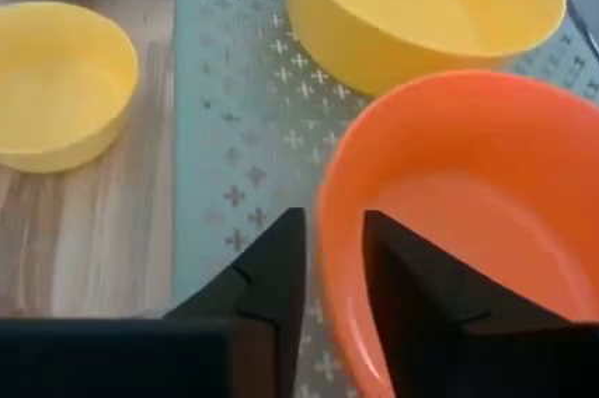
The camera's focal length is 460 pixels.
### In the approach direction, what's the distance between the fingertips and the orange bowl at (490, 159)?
5.7 cm along the approach axis.

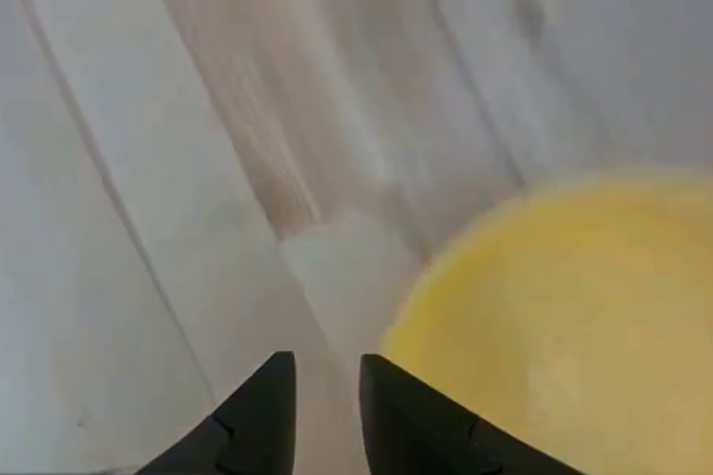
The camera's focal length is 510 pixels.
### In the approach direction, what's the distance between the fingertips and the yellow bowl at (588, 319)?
5.0 cm along the approach axis.

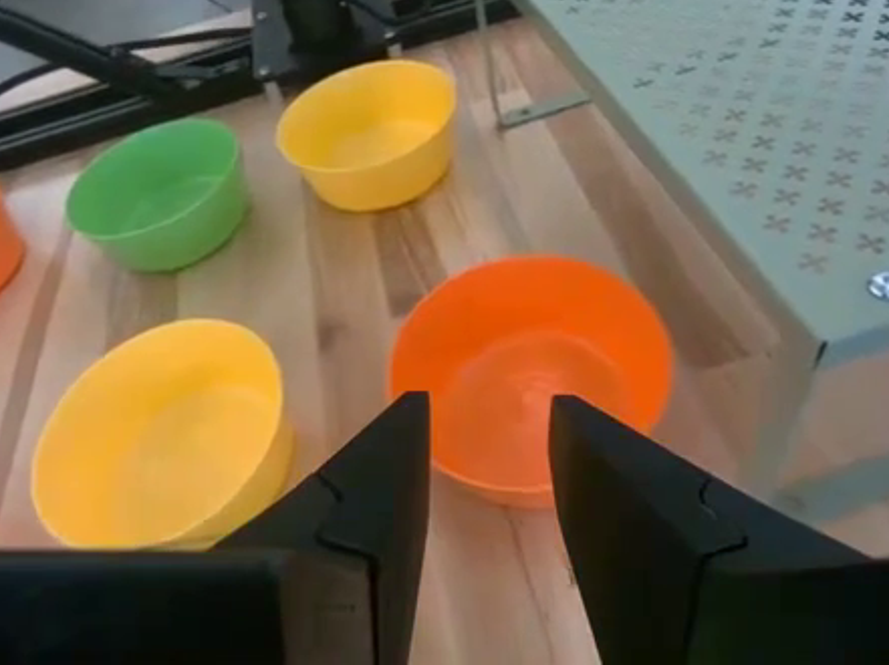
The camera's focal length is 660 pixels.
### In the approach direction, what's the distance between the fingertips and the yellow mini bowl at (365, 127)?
39.5 cm along the approach axis.

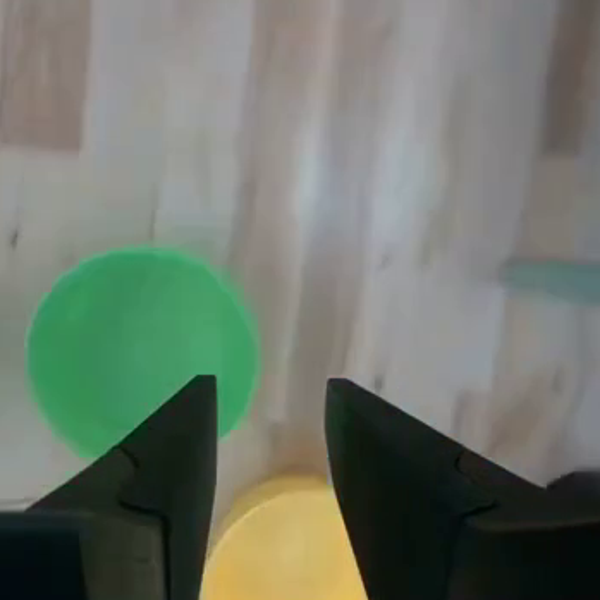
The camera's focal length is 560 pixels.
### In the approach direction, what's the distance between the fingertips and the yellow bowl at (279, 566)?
17.5 cm along the approach axis.

